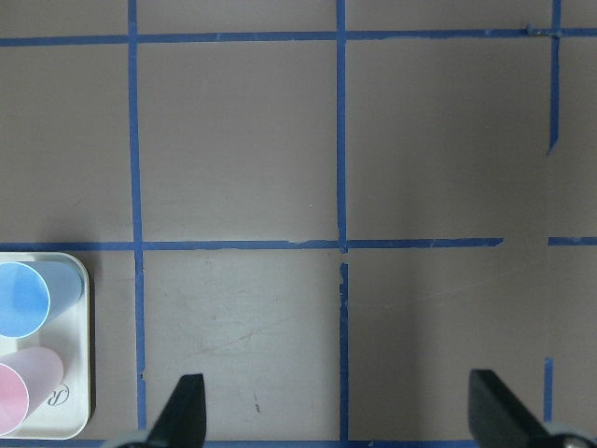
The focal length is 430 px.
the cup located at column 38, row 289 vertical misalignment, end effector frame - 5 centimeters down
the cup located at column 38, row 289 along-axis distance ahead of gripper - 30 centimeters
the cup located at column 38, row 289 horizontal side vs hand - left
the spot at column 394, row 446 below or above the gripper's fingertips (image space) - below
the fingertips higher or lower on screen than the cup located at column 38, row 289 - lower
